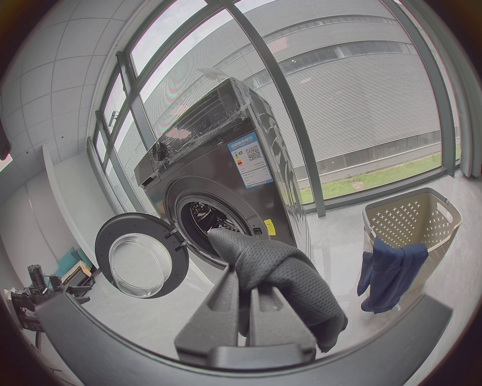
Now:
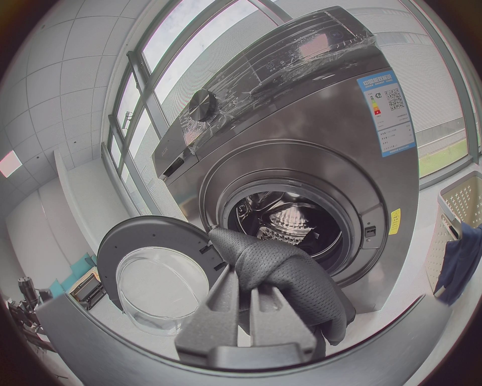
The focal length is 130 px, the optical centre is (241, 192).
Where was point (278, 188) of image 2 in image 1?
[202, 201]
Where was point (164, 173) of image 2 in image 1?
[142, 183]
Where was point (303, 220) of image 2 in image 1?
hidden
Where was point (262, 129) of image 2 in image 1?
[187, 170]
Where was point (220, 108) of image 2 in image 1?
[167, 156]
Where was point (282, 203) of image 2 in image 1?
hidden
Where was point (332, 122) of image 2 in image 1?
[218, 169]
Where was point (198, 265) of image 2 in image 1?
[164, 246]
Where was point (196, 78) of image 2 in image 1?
[177, 86]
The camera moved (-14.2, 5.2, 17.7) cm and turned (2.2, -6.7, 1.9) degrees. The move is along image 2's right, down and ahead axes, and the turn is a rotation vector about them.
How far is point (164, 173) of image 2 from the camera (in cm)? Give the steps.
Match in image 1: (142, 183)
Lens distortion: too large to triangulate
Depth by eye: about 35.3 cm
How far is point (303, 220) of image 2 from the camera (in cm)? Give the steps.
Match in image 1: hidden, so can't triangulate
Depth by eye: about 54.9 cm
